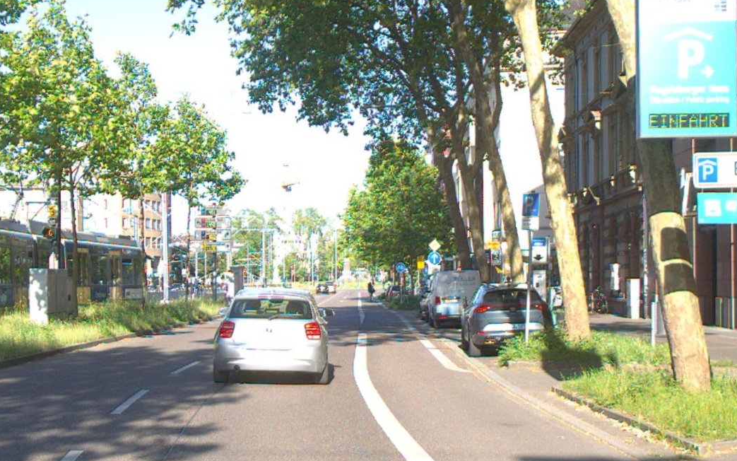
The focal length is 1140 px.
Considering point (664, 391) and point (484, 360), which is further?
point (484, 360)

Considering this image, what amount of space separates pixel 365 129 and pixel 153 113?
1402 centimetres

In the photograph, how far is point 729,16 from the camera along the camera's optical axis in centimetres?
3372

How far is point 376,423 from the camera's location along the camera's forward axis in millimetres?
12558

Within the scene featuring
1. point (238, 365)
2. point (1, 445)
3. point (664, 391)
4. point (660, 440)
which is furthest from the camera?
point (238, 365)

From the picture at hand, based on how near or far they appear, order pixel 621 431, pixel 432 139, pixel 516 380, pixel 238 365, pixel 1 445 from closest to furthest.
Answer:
1. pixel 1 445
2. pixel 621 431
3. pixel 238 365
4. pixel 516 380
5. pixel 432 139

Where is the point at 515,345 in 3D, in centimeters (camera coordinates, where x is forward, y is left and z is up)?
(2166, -276, -206)

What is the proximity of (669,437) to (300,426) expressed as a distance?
12.2 ft

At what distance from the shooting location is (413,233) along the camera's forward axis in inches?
3016

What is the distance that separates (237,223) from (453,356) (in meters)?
33.5

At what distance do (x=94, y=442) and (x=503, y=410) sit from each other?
5678 mm

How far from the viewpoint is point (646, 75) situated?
12.0m

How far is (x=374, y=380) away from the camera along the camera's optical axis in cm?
1797

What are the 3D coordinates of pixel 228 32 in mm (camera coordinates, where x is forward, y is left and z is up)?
(36631, 4496, 6044)

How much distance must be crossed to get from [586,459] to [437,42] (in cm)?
3233

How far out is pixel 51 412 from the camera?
42.8ft

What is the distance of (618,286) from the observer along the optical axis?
1909 inches

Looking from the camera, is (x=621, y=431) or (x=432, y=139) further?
(x=432, y=139)

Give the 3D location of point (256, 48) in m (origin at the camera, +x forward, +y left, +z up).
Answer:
(36.99, 3.64, 5.60)

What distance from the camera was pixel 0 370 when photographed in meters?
18.8

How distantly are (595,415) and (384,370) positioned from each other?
7.36 m

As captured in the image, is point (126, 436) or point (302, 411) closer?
point (126, 436)

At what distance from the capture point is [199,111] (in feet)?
164
